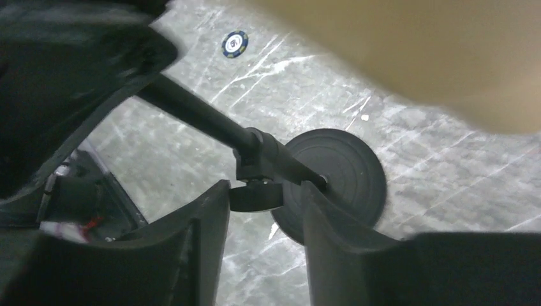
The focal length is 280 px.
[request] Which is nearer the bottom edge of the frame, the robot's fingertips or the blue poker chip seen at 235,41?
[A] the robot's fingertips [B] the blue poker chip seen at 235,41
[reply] [A] the robot's fingertips
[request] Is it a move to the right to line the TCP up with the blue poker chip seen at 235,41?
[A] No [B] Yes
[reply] [A] No
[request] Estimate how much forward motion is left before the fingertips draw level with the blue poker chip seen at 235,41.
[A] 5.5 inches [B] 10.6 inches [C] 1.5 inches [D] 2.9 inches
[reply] [B] 10.6 inches
